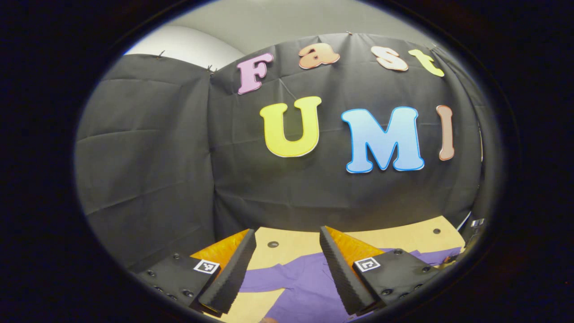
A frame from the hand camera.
At what distance from the camera does the spot at pixel column 214, row 153 appear? Report lengths in metres. Just the number. -> 1.011
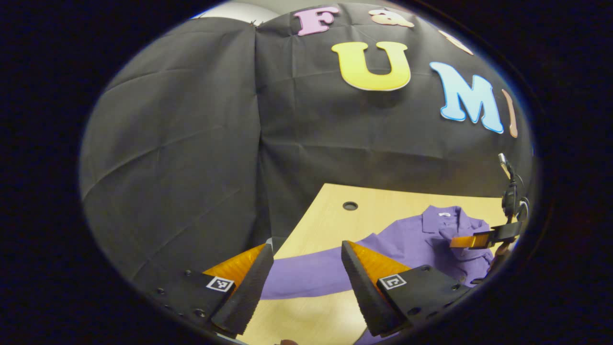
At what distance from the camera does the garment @ column 416, row 239 appear? Report lengths in metres. Just the number. -> 0.326
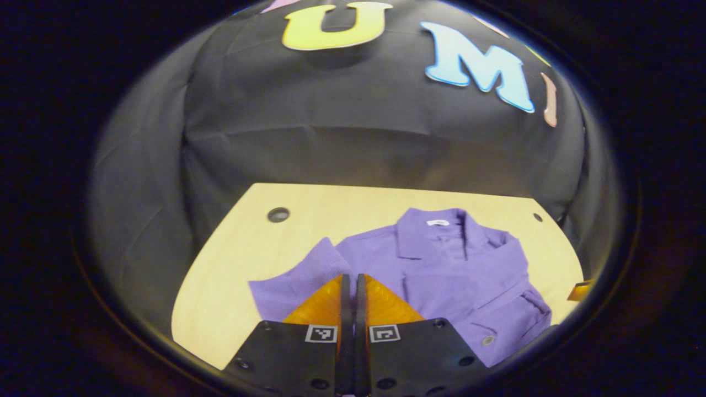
At what distance from the camera does the purple collared shirt @ column 442, row 258 appear? Report lengths in metres. Just the number. -> 0.273
